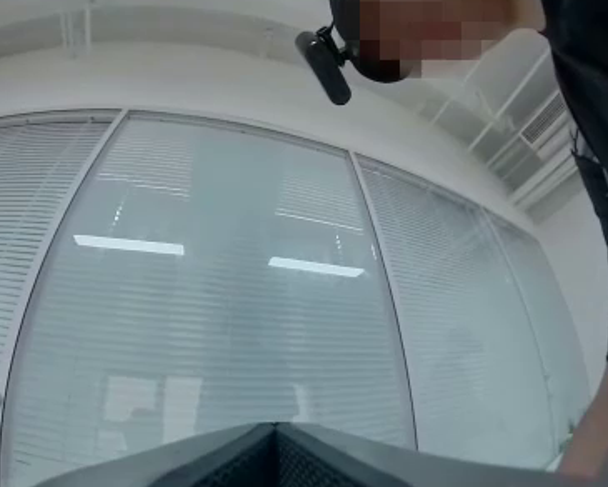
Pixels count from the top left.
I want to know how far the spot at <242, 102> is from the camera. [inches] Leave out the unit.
50.7

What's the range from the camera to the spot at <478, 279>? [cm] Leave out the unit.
113.2

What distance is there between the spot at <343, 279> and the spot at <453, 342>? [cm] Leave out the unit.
49.5

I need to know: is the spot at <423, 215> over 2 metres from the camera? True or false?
False.

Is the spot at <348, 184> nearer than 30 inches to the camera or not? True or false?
False.

